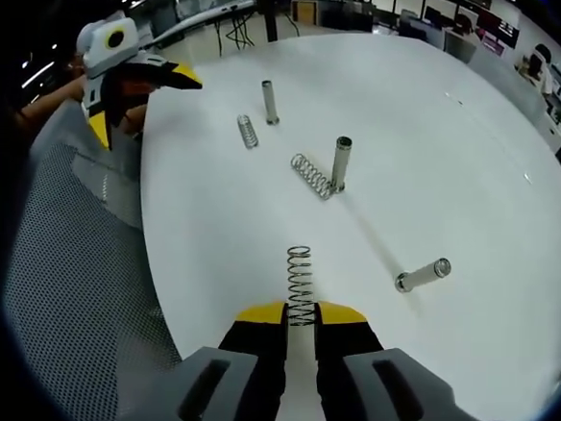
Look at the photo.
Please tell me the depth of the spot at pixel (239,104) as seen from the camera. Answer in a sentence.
In this image, the depth of the spot at pixel (239,104) is roughly 27.4cm.

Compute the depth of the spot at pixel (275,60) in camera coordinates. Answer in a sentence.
The depth of the spot at pixel (275,60) is 36.1cm.

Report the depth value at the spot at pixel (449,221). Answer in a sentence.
The depth of the spot at pixel (449,221) is 15.2cm.

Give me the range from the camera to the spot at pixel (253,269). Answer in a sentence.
The camera sees the spot at pixel (253,269) at a depth of 15.7cm.

